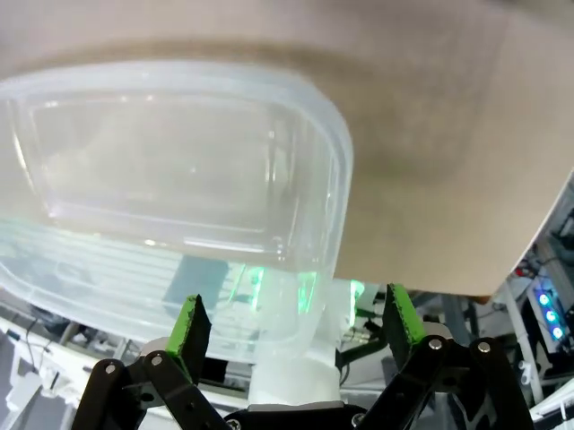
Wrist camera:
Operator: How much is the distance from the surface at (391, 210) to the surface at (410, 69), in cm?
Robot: about 11.1 cm
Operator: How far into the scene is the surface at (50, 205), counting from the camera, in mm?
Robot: about 290 mm
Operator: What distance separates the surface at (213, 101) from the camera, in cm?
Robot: about 20.8 cm
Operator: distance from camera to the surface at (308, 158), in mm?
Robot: about 228 mm
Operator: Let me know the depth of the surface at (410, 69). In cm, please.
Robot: about 17.9 cm
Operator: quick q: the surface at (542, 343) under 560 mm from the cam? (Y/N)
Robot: N
